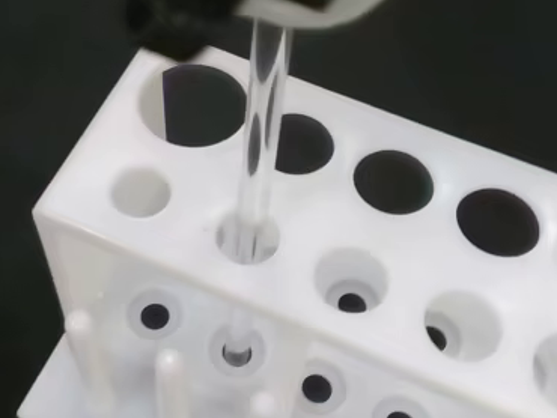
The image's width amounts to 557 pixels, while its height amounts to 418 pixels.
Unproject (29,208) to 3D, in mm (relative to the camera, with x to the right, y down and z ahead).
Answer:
(-92, 0, 337)

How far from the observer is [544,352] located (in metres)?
0.243

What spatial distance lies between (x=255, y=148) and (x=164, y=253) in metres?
0.043

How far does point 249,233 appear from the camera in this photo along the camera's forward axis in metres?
0.242

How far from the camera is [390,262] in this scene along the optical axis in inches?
9.69

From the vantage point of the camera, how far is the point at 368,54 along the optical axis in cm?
38.3

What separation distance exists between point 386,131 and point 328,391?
0.100 metres

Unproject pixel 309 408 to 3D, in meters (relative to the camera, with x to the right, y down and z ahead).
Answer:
(0.010, 0.067, 0.315)

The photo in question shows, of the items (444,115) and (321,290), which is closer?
(321,290)

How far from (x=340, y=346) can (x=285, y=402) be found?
0.135 ft

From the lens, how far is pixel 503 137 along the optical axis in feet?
1.204

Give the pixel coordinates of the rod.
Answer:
[259,139]

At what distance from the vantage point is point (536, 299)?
243 millimetres

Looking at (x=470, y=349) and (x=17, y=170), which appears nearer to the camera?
(x=470, y=349)

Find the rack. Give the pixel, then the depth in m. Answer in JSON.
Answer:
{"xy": [407, 248], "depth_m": 0.249}

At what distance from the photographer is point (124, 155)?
0.823ft

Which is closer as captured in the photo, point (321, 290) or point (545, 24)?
point (321, 290)

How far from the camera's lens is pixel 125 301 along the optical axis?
1.046 feet
